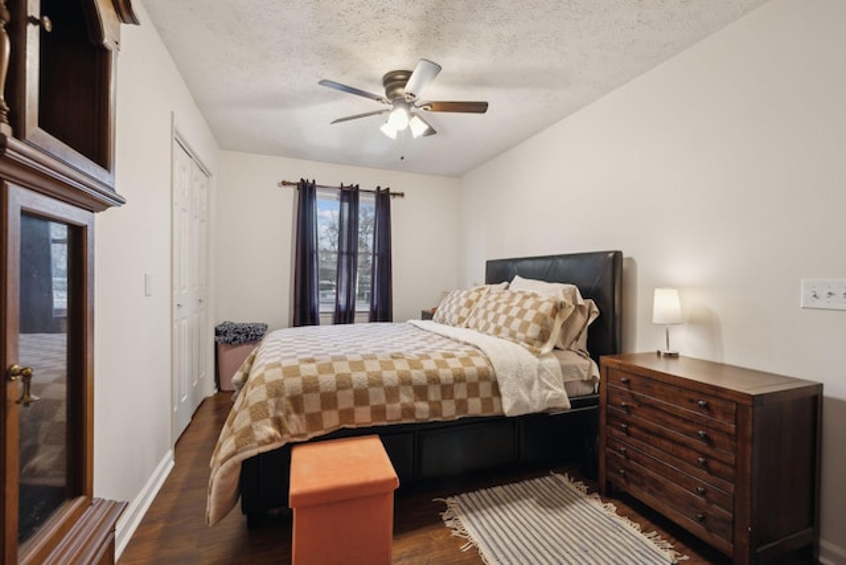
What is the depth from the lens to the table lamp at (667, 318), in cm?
207.8
